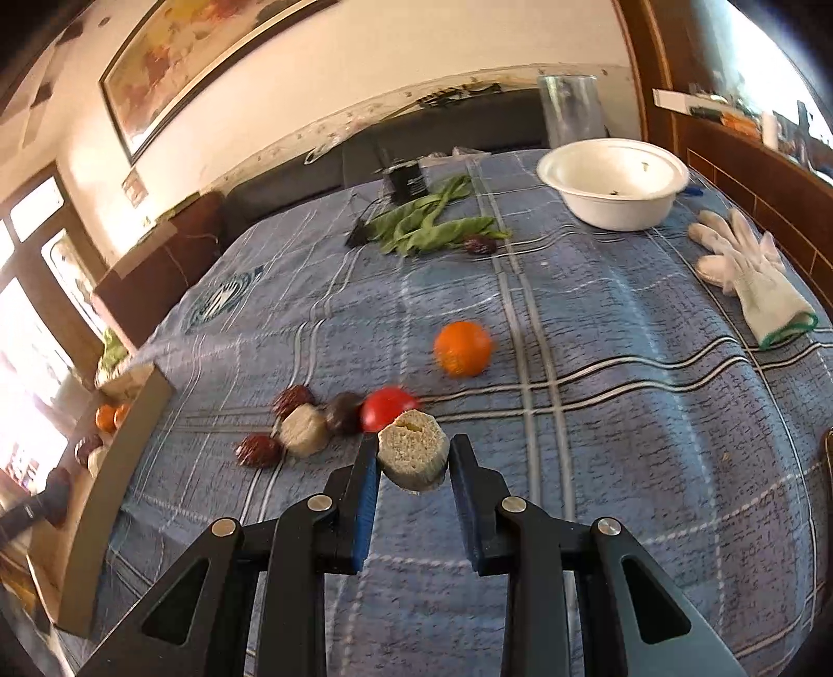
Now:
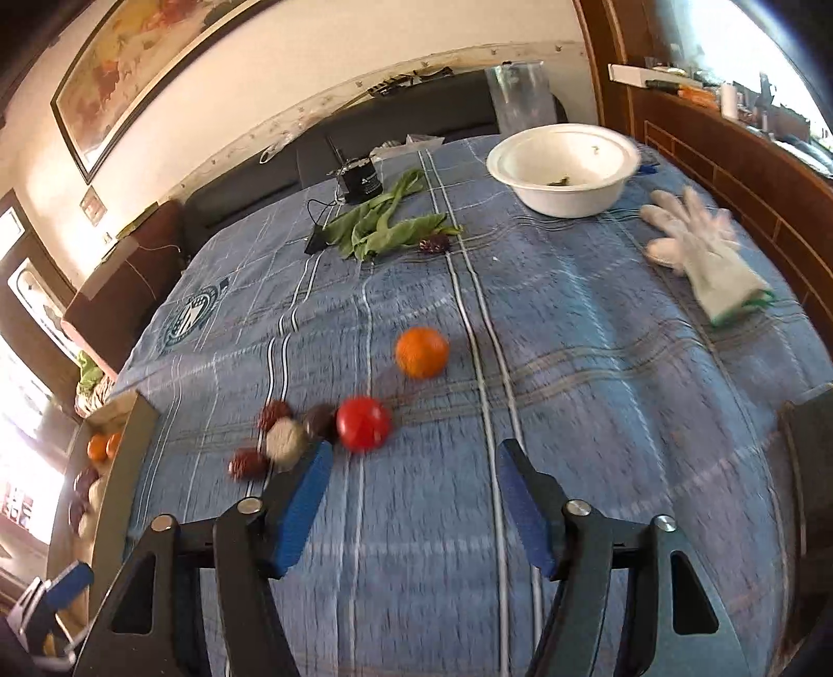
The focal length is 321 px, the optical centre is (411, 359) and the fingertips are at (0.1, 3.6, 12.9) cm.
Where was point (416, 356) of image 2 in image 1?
[456, 353]
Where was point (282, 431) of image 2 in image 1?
[300, 419]
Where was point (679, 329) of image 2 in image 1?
[729, 347]
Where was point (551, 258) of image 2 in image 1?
[601, 266]
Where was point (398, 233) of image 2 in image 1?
[443, 232]
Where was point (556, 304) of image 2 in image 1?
[607, 311]
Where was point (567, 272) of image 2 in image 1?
[618, 281]
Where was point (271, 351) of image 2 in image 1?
[299, 337]
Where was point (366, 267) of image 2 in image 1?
[408, 263]
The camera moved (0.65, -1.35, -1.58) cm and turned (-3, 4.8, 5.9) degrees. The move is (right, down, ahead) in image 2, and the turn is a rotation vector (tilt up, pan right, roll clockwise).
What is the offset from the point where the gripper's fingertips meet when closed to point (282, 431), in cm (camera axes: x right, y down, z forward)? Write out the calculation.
In image 1: (300, 419)
Lens distortion: too large to triangulate
Depth ≈ 18.4 cm
Right of the camera ≈ -8.0 cm
Down from the camera ≈ 4.5 cm
Offset = (right, down, depth) - fingertips = (-8.0, 4.5, 18.4) - (0.1, 3.6, 12.9) = (-8.1, 0.9, 5.5) cm
Between the fingers? no
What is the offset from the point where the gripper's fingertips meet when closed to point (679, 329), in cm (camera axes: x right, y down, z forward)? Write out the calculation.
In image 1: (729, 347)
Lens distortion: too large to triangulate
Depth ≈ 14.0 cm
Right of the camera ≈ 15.9 cm
Down from the camera ≈ -1.8 cm
Offset = (right, down, depth) - fingertips = (15.9, -1.8, 14.0) - (0.1, 3.6, 12.9) = (15.8, -5.4, 1.1) cm
Between the fingers? no
